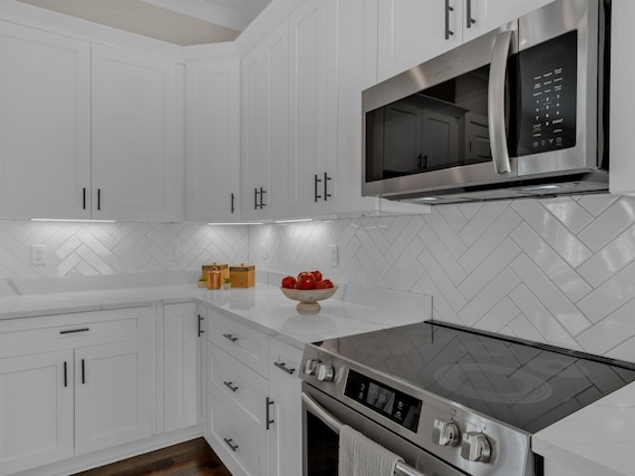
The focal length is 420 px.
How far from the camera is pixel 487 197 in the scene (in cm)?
152

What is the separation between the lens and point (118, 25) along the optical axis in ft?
9.24

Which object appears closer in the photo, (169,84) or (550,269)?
(550,269)

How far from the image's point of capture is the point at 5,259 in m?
2.45

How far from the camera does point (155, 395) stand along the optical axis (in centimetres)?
240

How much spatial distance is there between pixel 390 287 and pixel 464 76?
107cm

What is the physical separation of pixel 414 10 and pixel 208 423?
90.6 inches

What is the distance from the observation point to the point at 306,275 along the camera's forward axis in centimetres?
200

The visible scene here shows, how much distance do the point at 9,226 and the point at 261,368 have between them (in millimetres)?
1854

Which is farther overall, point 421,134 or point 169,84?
point 169,84

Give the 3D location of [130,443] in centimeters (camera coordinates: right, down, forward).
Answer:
(-106, 116, 236)

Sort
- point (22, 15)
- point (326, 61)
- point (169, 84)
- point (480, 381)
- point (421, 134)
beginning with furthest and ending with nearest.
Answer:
point (169, 84) > point (22, 15) > point (326, 61) > point (421, 134) > point (480, 381)

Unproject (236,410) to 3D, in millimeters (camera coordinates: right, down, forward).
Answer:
(-394, 836, 2013)

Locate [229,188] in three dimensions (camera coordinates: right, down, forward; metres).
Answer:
(-0.59, -0.33, 2.77)

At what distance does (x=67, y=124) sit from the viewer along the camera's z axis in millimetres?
2397

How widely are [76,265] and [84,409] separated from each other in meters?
0.92

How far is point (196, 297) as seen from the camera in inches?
98.1

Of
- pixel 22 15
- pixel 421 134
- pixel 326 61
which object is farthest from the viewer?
pixel 22 15

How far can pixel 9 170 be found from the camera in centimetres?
224

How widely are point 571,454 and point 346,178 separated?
4.13ft

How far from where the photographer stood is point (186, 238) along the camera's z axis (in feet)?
10.2

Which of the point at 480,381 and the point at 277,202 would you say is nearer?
the point at 480,381

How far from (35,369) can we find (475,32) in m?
2.41
